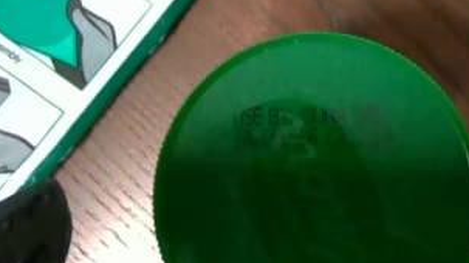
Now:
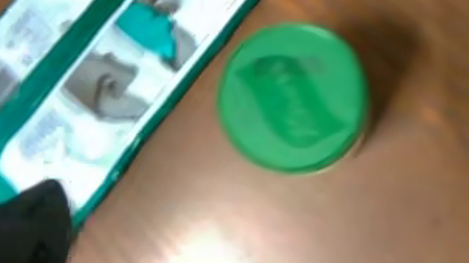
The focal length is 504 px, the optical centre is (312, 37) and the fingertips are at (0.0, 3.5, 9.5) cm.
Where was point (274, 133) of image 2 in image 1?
out of view
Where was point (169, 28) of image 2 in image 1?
[68, 11]
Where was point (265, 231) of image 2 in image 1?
out of view
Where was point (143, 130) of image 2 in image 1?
[25, 187]
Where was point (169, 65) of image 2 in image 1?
[69, 76]
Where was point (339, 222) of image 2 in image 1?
out of view
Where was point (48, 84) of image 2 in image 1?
out of view
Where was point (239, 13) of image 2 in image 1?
out of view
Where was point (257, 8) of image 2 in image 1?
out of view
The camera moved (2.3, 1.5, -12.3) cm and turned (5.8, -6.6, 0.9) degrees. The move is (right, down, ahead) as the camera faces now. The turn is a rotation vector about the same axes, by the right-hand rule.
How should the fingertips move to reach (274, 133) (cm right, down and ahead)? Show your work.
In image 1: out of view, so can't triangulate
Depth: about 21.5 cm
Right of the camera = (x - centre x) * depth / focal length = (274 - 312) * 21.5 / 504 = -1.6 cm
Down from the camera = (y - centre y) * depth / focal length = (133 - 37) * 21.5 / 504 = 4.1 cm
Offset = (right, down, depth) - fingertips = (-1.6, 4.1, 21.5) - (0.0, 3.5, 9.5) = (-1.6, 0.6, 12.0) cm
Between the fingers? no
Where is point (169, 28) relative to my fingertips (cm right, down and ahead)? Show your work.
In image 1: (68, 11)
Lens distortion: small
With the camera's turn undone = (68, 11) rotated by (-5.8, 6.6, -0.9) degrees = (136, 65)
Shift in y = 65 - 28 = 37 px
Pixels from centre = 65 - 37 = 28 px
Depth = (focal length * move down - pixels from centre * move ahead) / shift = (504 * 1.5 - 28 * (-12.3)) / 37 = (756 - (-344.4)) / 37 = 1100.4 / 37 = 29.7 cm
Right of the camera = (x - centre x) * depth / focal length = (169 - 312) * 29.7 / 504 = -8.4 cm
Down from the camera = (y - centre y) * depth / focal length = (28 - 37) * 29.7 / 504 = -0.5 cm
Offset = (right, down, depth) - fingertips = (-8.4, -0.5, 29.7) - (0.0, 3.5, 9.5) = (-8.4, -4.0, 20.2) cm
Between the fingers? no
